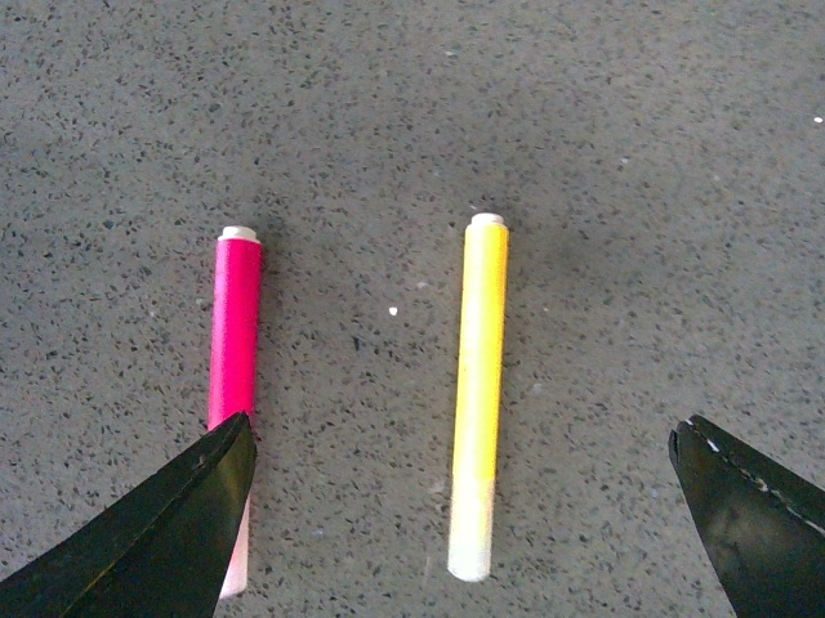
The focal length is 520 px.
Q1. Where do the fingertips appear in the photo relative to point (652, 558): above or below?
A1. above

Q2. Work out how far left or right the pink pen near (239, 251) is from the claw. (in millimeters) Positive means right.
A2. -72

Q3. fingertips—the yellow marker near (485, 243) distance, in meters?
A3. 0.101

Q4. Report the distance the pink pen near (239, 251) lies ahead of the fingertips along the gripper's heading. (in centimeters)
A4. 9.8

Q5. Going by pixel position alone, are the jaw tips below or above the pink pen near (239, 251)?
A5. below

